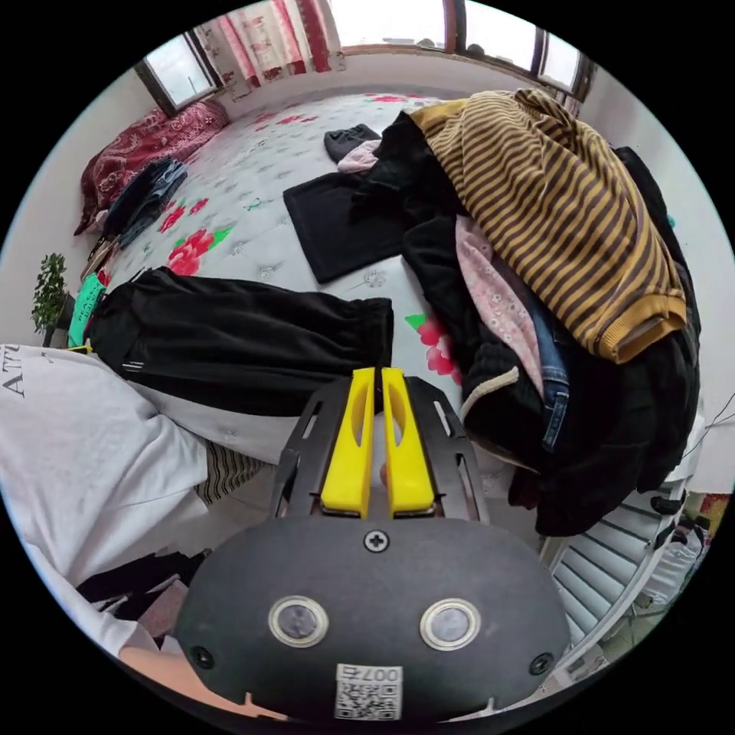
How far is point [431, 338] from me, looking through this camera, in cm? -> 29.3 centimeters
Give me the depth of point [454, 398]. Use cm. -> 27.2 centimeters
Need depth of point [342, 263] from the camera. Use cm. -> 32.0 centimeters
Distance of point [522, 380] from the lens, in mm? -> 189 millimeters
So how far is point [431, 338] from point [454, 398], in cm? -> 9.0 centimeters
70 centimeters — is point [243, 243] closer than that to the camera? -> Yep
